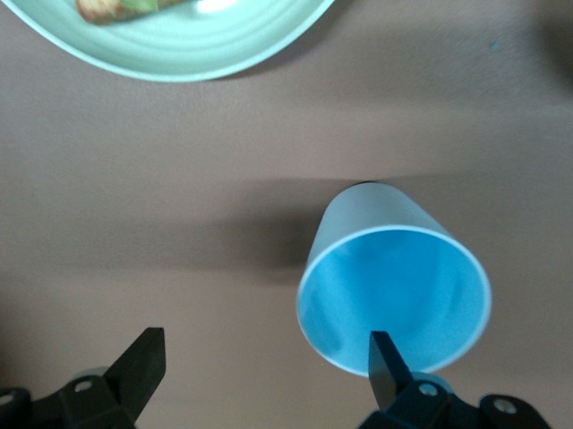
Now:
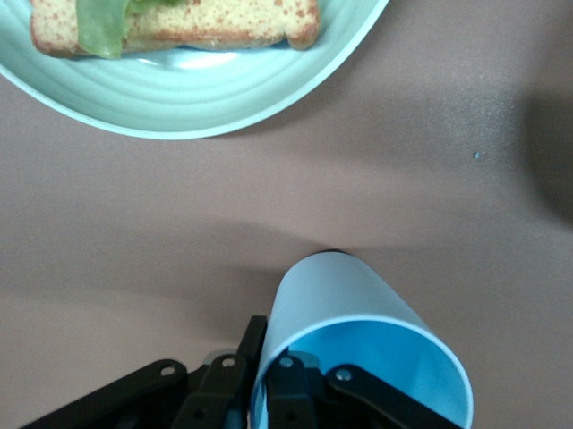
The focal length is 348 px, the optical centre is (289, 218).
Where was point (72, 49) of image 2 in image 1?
[114, 12]
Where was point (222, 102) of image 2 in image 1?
[248, 38]
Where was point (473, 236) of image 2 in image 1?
[500, 128]
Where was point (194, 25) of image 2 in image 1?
out of view
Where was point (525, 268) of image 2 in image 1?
[557, 152]
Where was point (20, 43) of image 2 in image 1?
[68, 19]
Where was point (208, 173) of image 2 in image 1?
[244, 112]
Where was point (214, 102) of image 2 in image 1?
[241, 39]
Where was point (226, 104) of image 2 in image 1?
[252, 38]
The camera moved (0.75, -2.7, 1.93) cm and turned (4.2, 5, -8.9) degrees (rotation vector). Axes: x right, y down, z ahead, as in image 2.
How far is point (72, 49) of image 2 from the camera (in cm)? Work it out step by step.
In image 1: (114, 12)
Lens distortion: small
Without the rotation = (114, 12) rotated by (-4.2, -5, 8.9) degrees = (116, 10)
Parallax in x = 116 − 72 = 44 px
Pixels from centre = 116 − 289 = -173 px
Depth = (focal length × move right − pixels from centre × move ahead) / parallax = (348 × 0.75 − (-173) × 1.93) / 44 = (261 − (-333.89)) / 44 = 594.89 / 44 = 13.5 cm
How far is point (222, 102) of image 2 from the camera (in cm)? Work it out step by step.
In image 1: (248, 38)
Lens distortion: small
Without the rotation = (248, 38) rotated by (-4.2, -5, 8.9) degrees = (245, 61)
Parallax in y = 61 − 102 = -41 px
Pixels from centre = 61 − 218 = -157 px
Depth = (focal length × move down − pixels from centre × move ahead) / parallax = (348 × (-2.7) − (-157) × 1.93) / (-41) = (-939.6 − (-303.01)) / (-41) = -636.59 / (-41) = 15.5 cm
